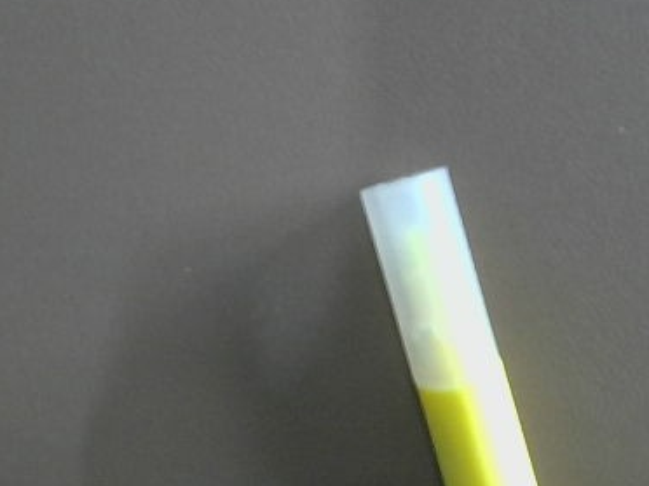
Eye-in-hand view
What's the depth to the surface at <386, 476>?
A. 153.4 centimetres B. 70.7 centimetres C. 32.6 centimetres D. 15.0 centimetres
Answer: D
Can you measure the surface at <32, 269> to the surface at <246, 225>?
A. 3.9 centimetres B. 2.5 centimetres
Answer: A
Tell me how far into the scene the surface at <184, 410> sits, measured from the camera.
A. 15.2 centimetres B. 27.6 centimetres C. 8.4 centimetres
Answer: A
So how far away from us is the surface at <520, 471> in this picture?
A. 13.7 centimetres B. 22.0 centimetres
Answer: A
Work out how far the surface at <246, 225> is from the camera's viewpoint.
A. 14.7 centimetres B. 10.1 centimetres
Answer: A
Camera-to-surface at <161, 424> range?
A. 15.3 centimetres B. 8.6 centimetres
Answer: A
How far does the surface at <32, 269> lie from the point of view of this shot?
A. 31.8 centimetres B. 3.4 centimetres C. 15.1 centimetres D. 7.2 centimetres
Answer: C
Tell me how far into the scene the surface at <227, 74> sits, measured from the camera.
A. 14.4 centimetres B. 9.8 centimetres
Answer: A
